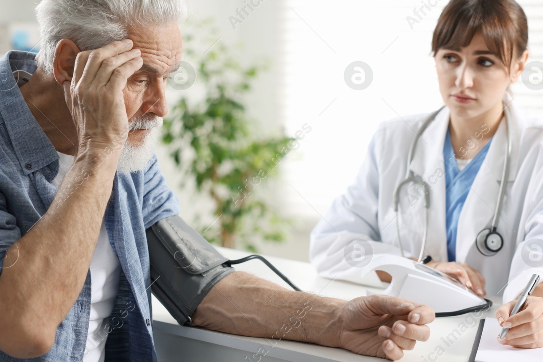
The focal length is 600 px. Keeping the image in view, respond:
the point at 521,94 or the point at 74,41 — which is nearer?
the point at 74,41

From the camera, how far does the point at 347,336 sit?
43.7 inches

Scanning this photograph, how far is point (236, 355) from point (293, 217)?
223 centimetres

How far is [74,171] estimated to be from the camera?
1.00 m

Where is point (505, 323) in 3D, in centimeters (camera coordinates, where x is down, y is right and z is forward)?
(26, 42, 110)

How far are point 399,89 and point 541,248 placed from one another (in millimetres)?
1592

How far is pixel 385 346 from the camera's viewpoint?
104 centimetres

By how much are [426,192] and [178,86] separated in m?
1.70

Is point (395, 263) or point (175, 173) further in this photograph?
point (175, 173)

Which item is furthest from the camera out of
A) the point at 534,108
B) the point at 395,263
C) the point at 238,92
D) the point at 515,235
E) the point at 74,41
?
the point at 238,92

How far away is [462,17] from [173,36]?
927mm

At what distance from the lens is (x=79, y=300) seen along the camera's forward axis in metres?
1.11

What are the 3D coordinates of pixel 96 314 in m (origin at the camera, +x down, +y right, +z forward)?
(0.27, -0.35, 1.21)

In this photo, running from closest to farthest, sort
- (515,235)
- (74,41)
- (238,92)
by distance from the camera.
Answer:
(74,41) < (515,235) < (238,92)

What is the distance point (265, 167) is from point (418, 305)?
2058mm

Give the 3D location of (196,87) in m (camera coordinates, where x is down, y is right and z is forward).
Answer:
(-0.52, -0.42, 3.33)

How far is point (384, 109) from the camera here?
9.91 feet

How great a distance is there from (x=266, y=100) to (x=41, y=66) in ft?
7.80

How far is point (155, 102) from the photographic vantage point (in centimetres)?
115

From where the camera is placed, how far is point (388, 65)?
2.95m

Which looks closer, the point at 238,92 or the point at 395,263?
the point at 395,263

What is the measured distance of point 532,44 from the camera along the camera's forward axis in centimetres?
263

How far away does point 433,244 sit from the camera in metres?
1.77
